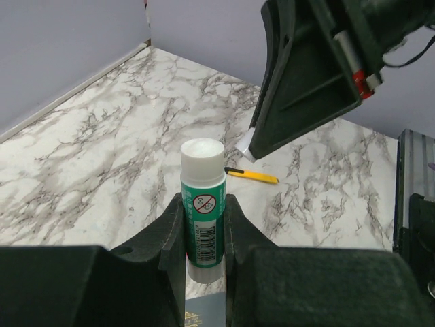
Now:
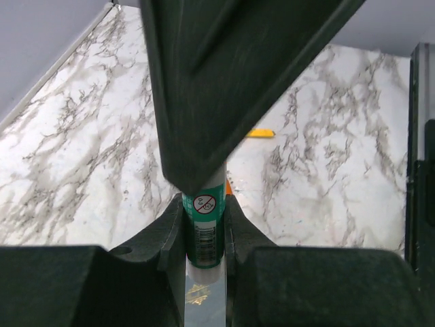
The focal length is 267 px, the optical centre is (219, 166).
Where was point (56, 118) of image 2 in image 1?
[76, 129]
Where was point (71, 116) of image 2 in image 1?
[90, 129]
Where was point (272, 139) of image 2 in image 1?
[276, 186]
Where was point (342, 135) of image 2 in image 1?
[337, 193]
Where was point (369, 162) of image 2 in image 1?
[360, 221]
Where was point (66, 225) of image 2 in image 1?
[65, 230]
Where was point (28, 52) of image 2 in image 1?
[65, 67]
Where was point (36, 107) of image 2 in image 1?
[58, 115]
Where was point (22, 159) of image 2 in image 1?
[34, 159]
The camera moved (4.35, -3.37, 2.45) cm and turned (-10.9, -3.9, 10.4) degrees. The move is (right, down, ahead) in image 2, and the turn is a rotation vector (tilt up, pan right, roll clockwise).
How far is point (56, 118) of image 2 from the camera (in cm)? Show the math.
Same point in image 1: (76, 129)
Lens distortion: small
With the camera's turn undone = (76, 129) rotated by (10.9, 3.9, -10.4) degrees = (85, 103)
Shift in x = 85 - 56 = 29 px
Pixels from centre = 85 - 219 = -134 px
Depth = (focal length * move right - pixels from centre * move ahead) / shift = (267 * 4.35 - (-134) * 2.45) / 29 = (1161.45 - (-328.3)) / 29 = 1489.75 / 29 = 51.4 cm
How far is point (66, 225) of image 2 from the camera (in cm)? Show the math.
Same point in image 1: (65, 230)
Lens distortion: small
With the camera's turn undone = (65, 230) rotated by (10.9, 3.9, -10.4) degrees = (102, 200)
Shift in x = 102 - 66 = 36 px
Pixels from centre = 102 - 219 = -117 px
Depth = (focal length * move right - pixels from centre * move ahead) / shift = (267 * 4.35 - (-117) * 2.45) / 36 = (1161.45 - (-286.65)) / 36 = 1448.1 / 36 = 40.2 cm
